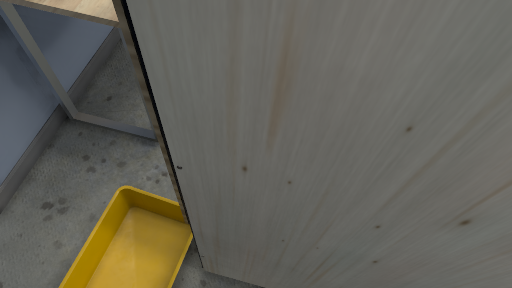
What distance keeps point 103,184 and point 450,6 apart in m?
1.81

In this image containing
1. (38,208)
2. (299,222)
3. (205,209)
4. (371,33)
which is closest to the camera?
(371,33)

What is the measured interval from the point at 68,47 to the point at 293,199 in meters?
1.73

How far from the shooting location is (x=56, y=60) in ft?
5.99

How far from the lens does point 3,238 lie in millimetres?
1626

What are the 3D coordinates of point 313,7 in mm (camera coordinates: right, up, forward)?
(56, 133, 339)

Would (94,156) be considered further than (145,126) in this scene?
No

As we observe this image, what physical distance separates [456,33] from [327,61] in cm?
12.6

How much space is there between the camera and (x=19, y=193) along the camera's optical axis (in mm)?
1745

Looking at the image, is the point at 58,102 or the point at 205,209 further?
the point at 58,102

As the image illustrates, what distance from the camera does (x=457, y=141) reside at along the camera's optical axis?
0.45 m

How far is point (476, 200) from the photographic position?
0.55 m

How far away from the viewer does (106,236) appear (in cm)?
160.3

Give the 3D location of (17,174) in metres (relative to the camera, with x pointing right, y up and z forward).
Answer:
(-1.191, -0.152, 1.730)

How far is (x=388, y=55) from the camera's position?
364 mm

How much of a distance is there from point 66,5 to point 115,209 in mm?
891

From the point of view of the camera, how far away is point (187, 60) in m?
0.45

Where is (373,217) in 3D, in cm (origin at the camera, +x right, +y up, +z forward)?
(23.5, -14.7, 69.3)

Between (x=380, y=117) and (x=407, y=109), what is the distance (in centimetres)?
3.5

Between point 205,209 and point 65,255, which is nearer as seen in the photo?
point 205,209

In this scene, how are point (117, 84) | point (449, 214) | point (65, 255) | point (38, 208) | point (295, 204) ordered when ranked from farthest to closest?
point (117, 84)
point (38, 208)
point (65, 255)
point (295, 204)
point (449, 214)

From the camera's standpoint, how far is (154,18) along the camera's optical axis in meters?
0.40

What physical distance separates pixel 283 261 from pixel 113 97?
1.51 m
